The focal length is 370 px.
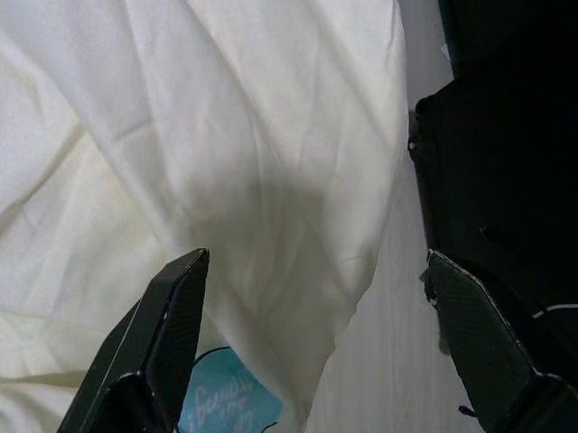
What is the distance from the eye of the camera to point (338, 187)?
0.19m

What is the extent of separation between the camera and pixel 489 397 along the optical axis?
0.259ft

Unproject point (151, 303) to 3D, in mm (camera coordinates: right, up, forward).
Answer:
(-30, -21, 81)

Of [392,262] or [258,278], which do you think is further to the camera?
[392,262]

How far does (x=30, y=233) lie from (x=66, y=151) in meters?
0.04

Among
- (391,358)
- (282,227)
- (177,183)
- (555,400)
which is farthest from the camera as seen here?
(391,358)

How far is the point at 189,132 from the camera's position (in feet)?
0.47

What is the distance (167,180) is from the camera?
0.13m

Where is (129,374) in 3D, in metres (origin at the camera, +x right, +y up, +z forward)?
(-0.028, -0.029, 0.064)

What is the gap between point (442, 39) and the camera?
0.88m

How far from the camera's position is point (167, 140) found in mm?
138

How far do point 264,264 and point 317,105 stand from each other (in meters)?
0.09

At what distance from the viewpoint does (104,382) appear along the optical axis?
0.06 metres

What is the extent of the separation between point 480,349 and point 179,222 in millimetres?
97

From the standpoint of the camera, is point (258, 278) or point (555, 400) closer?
point (555, 400)

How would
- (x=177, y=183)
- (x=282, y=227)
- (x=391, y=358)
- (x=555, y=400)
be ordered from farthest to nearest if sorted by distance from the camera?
(x=391, y=358) > (x=282, y=227) > (x=177, y=183) > (x=555, y=400)

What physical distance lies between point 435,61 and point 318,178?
82.4 cm

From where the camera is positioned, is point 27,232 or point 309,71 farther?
point 309,71

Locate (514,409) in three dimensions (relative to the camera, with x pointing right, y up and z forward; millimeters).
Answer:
(44, -39, 71)

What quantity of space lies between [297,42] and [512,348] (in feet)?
0.54

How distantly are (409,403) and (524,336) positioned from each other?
0.79m

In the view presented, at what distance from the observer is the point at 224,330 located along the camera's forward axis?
5.48 inches

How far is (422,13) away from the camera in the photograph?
88.3 centimetres
